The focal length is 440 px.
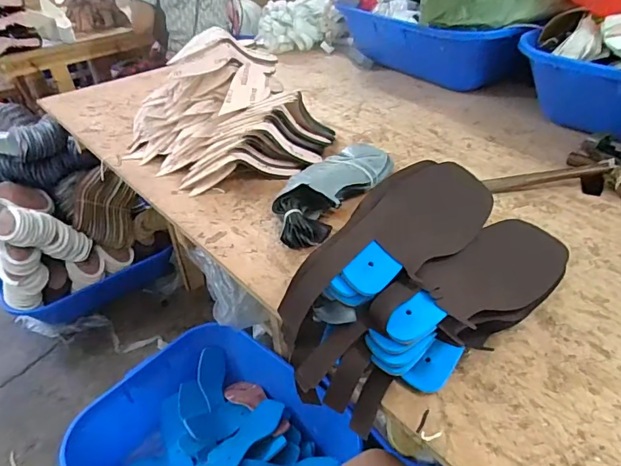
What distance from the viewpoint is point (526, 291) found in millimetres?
488

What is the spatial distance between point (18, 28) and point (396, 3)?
1.59 metres

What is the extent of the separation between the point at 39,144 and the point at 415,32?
1141 mm

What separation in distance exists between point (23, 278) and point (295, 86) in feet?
3.28

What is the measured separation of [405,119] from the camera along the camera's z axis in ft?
3.38

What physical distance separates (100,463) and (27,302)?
0.61 metres

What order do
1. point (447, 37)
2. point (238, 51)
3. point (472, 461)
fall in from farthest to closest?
point (447, 37) > point (238, 51) > point (472, 461)

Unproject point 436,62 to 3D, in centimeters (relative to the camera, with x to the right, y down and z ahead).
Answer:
(32.1, -43.4, 111.3)

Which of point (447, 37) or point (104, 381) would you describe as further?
point (104, 381)

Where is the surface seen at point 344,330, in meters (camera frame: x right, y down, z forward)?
(0.037, 0.104, 0.468)

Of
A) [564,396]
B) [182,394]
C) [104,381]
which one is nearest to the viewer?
[564,396]

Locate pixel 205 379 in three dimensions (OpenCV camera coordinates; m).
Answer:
(-0.291, 0.408, 1.218)

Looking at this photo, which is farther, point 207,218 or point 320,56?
point 320,56

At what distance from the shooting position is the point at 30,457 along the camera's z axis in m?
1.15

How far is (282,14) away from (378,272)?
4.140 feet

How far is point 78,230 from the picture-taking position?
142.9 centimetres

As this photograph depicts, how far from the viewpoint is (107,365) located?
4.545ft

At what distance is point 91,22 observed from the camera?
2157mm

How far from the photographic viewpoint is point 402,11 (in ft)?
4.22

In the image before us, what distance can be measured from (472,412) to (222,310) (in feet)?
2.26

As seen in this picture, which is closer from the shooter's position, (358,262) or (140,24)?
(358,262)

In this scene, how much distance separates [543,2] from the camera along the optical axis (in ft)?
3.19

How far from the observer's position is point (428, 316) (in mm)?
461
